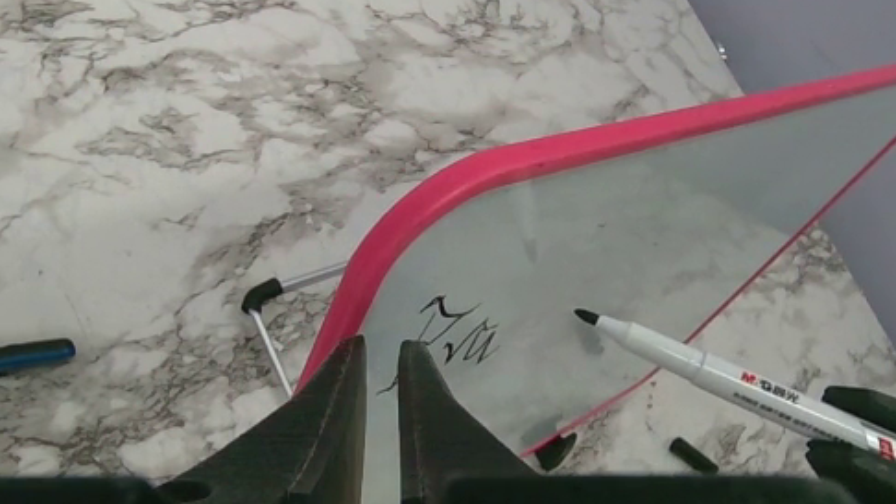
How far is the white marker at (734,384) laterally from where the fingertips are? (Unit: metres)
About 0.092 metres to the right, I think.
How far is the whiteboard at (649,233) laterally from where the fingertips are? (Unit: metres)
About 0.081 metres to the right, I think.
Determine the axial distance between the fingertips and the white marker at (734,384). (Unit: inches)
0.7 inches forward.
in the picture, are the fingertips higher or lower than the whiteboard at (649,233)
The fingertips are lower in the picture.
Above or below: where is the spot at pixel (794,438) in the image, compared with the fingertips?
The spot at pixel (794,438) appears below the fingertips in the image.
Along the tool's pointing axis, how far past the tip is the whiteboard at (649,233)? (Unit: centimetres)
7.4 centimetres.
